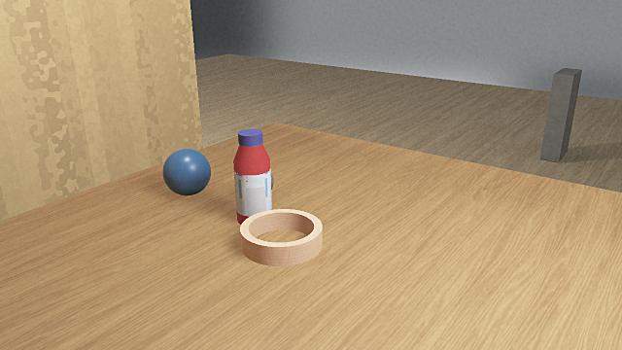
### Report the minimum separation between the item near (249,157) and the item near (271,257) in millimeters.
8

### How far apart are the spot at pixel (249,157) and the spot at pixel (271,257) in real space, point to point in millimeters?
128

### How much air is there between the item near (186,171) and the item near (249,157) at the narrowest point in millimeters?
76

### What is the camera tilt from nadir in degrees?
68

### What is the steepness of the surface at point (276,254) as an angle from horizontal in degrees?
90

